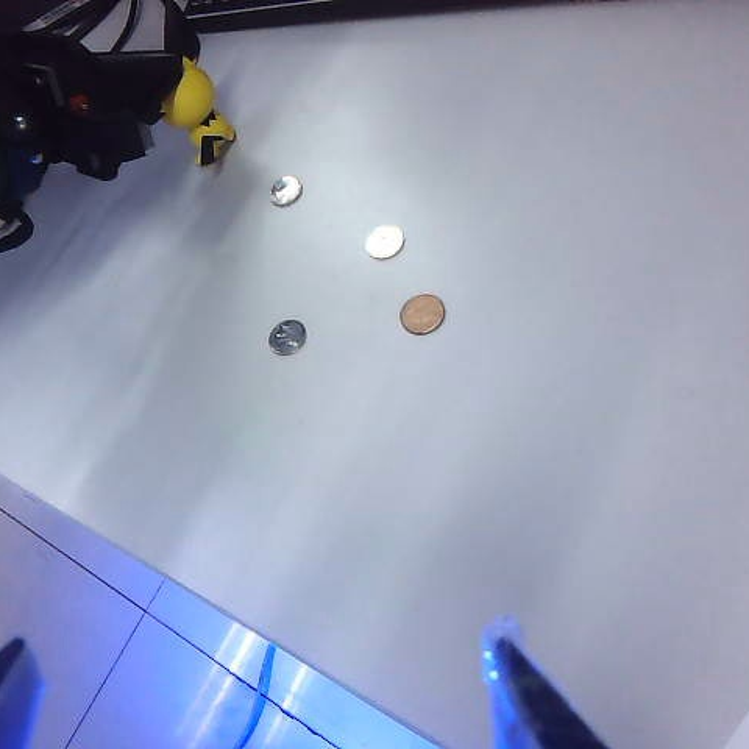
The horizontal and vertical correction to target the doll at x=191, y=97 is 0.070 m left and 0.009 m up.
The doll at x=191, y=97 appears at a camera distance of 0.373 m.
